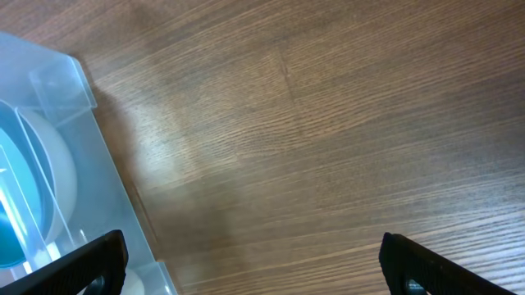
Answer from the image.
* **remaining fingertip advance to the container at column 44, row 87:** 18.8 cm.
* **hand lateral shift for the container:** 21.5 cm left.
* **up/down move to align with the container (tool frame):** 1.6 cm up.
